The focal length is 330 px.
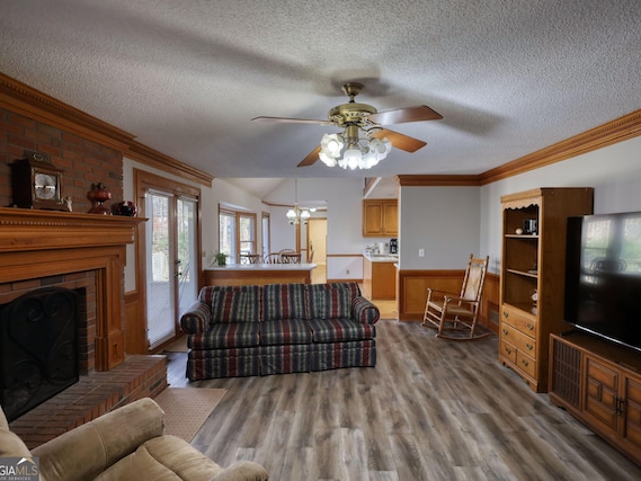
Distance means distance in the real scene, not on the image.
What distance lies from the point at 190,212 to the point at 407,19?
4.21m

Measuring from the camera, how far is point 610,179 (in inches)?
107

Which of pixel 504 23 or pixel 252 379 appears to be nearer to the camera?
pixel 504 23

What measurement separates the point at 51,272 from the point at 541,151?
4.38 meters

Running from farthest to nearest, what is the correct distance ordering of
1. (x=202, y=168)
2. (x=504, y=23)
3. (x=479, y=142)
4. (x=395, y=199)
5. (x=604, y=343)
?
(x=395, y=199) → (x=202, y=168) → (x=479, y=142) → (x=604, y=343) → (x=504, y=23)

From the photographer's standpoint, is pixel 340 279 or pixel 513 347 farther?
pixel 340 279

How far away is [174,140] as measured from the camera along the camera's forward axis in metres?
3.16

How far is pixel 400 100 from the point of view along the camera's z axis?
2.13m

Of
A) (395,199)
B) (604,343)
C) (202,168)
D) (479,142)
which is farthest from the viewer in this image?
(395,199)

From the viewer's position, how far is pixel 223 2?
1.23 metres

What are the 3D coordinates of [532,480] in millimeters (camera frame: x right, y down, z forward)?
(1234, 1397, 1892)

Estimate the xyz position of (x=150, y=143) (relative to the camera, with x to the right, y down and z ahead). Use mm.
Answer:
(-1682, -959, 3307)

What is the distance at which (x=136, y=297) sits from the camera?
3492 mm

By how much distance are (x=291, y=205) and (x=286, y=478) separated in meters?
8.35

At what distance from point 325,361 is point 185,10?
3.06 m

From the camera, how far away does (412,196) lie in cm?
509

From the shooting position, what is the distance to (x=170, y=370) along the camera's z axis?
3.50 m

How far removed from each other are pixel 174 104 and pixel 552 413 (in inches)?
143

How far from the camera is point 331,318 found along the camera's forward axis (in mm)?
3769

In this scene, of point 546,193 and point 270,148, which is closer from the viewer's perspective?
point 546,193

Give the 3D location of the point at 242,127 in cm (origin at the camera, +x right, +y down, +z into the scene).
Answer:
(-64, -93, 273)

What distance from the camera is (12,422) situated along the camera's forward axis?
197cm

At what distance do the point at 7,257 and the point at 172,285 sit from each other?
2.51m
